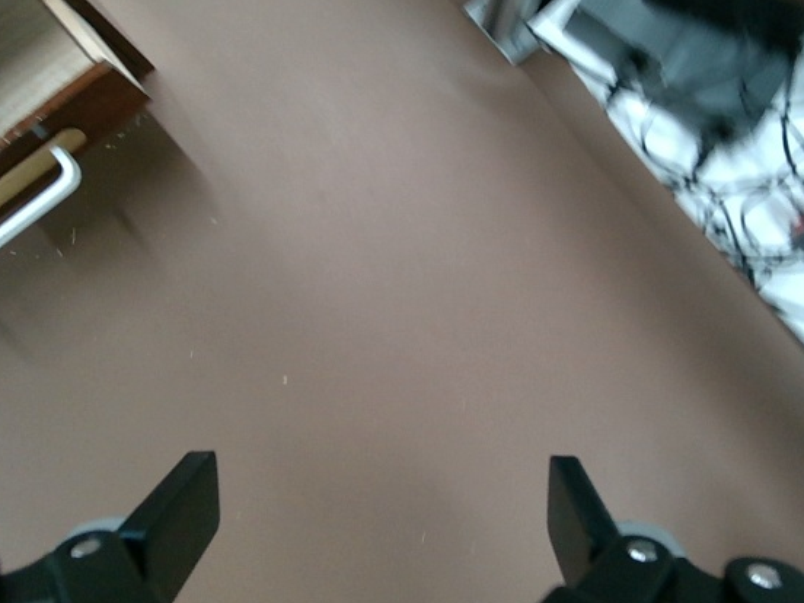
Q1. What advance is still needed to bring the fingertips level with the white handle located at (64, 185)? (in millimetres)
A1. Roughly 305 millimetres

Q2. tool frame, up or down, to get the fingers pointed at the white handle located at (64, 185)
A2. Up

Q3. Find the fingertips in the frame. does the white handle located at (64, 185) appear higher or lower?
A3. Higher

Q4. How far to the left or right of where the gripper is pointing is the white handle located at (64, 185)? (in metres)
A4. Left: 0.280 metres

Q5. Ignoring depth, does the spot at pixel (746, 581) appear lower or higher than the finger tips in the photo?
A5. Lower

